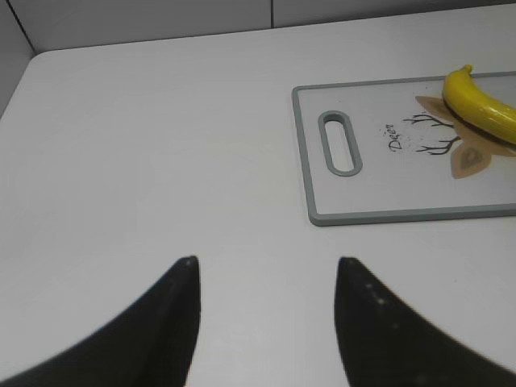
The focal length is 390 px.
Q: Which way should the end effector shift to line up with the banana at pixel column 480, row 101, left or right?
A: right
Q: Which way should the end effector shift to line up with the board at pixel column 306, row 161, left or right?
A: right
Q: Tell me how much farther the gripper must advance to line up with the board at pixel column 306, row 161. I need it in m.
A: 0.33
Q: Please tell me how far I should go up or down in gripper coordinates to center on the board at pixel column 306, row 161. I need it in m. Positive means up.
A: -0.06
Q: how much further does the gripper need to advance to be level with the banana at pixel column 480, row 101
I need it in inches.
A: 14
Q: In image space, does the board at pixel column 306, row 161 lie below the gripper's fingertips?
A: no
